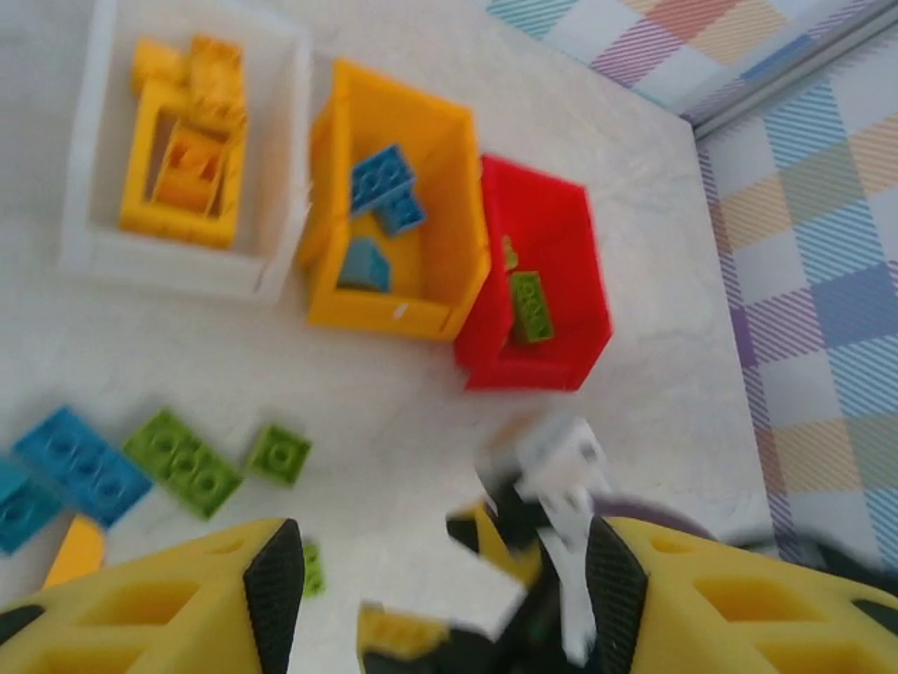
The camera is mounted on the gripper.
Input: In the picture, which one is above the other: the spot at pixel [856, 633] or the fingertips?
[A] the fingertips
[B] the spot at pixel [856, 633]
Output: [A] the fingertips
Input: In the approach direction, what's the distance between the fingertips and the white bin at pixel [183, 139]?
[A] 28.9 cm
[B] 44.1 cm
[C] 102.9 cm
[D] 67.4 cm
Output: [A] 28.9 cm
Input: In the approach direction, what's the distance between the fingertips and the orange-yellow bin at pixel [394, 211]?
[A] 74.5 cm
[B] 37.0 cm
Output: [B] 37.0 cm
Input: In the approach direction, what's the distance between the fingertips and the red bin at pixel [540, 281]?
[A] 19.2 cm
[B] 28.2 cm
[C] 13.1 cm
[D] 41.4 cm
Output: [D] 41.4 cm
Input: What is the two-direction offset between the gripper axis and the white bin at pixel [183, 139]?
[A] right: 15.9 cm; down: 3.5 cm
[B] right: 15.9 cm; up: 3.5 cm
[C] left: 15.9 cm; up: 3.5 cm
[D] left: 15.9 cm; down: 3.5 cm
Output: [C] left: 15.9 cm; up: 3.5 cm
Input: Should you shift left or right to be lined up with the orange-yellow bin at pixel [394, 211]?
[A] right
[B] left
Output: [B] left
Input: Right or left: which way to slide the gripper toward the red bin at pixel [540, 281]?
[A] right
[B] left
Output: [A] right
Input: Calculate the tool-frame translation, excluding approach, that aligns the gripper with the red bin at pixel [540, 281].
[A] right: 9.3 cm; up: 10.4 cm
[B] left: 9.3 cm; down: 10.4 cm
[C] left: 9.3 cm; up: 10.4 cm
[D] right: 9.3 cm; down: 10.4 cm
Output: [D] right: 9.3 cm; down: 10.4 cm
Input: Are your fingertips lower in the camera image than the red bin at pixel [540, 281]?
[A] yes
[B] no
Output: [A] yes
